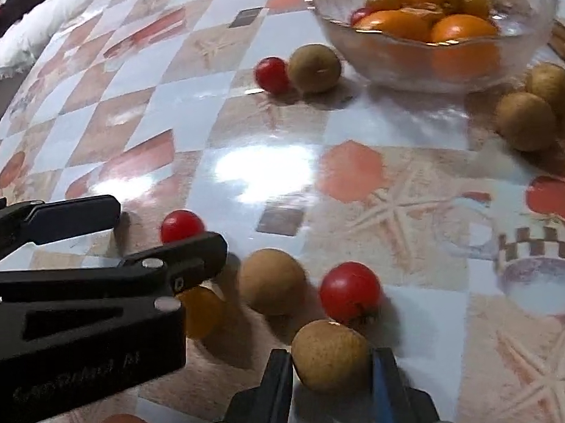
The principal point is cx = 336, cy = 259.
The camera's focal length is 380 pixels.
Measured from the camera, what are the coordinates of the brown longan along x right, y down, z forward? Please use inches.
(-0.8, 0.2, 5.0)

